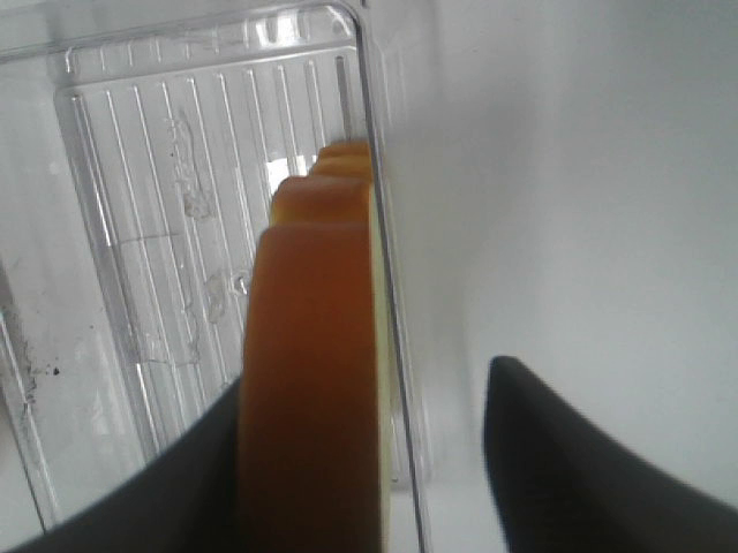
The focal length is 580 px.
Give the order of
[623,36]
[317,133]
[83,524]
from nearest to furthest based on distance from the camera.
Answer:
1. [83,524]
2. [623,36]
3. [317,133]

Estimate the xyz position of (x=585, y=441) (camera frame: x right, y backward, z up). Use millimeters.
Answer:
(32, -85, -27)

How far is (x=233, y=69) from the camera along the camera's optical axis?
0.659 feet

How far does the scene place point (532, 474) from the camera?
0.300ft

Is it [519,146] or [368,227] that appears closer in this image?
[368,227]

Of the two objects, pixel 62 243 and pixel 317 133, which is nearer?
pixel 317 133

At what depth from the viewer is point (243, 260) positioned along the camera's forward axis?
21.9 cm

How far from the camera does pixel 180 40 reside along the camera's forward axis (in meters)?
0.202

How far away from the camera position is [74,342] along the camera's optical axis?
0.793 ft

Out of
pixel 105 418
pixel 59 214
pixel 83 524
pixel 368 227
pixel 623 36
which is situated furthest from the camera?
pixel 105 418

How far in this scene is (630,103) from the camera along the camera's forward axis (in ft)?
0.604

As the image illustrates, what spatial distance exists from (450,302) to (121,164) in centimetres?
13.2

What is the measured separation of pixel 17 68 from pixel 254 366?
19.3 cm

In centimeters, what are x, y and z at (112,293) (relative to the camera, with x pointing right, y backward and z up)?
(-10.2, -23.1, -1.5)

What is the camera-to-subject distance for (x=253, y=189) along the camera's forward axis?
0.693 ft

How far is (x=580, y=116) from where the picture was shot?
18.8 centimetres

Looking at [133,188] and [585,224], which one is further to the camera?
[133,188]

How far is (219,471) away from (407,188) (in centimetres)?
13.7

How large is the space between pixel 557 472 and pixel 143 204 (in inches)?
7.29

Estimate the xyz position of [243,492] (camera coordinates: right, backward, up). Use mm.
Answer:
(-18, -82, -33)

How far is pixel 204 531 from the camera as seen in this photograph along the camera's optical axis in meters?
0.074

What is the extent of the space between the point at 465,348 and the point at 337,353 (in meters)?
0.140

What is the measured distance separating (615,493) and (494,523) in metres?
0.178
